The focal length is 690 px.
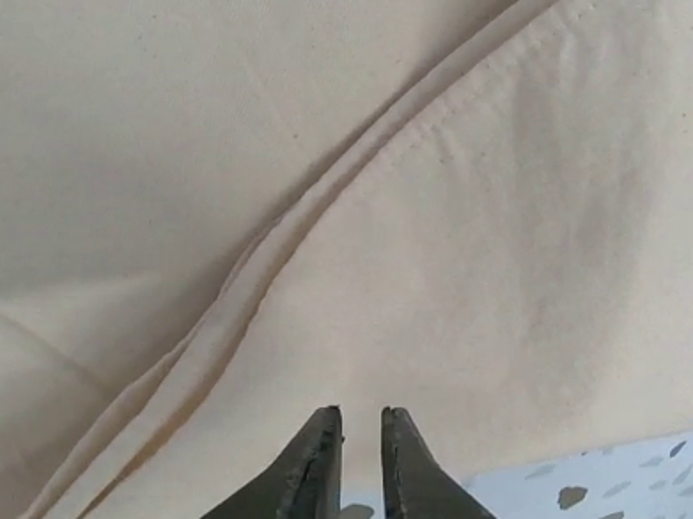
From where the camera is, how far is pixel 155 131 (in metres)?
0.162

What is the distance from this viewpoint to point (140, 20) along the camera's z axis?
0.494 feet

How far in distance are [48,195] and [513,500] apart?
0.221m

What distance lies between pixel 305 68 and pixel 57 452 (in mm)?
123

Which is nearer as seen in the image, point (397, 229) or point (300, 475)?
point (300, 475)

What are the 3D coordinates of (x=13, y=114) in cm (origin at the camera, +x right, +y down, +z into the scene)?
(-6.9, -3.0, 15.0)

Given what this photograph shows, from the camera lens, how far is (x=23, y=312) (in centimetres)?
17.0

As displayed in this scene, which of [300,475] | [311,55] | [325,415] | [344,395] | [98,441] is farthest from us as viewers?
[344,395]

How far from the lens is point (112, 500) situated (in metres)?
0.200

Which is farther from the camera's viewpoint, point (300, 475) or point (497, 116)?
point (497, 116)

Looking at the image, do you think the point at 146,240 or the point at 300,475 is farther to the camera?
the point at 146,240

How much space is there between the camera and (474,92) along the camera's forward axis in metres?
0.175

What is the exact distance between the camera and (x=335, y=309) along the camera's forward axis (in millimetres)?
200

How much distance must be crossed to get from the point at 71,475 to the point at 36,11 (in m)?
0.120

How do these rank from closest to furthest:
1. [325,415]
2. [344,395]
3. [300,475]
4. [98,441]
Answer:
[300,475] < [325,415] < [98,441] < [344,395]

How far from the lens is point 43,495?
0.194 metres

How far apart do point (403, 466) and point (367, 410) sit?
0.116 m

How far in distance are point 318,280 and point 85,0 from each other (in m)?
0.088

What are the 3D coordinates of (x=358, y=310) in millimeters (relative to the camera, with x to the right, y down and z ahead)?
(4, 15, 202)

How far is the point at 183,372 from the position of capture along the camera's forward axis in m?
0.192

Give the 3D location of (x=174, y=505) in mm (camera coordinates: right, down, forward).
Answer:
(-52, 75, 210)

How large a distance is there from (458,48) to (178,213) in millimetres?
81

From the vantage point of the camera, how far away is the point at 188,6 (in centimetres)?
15.2
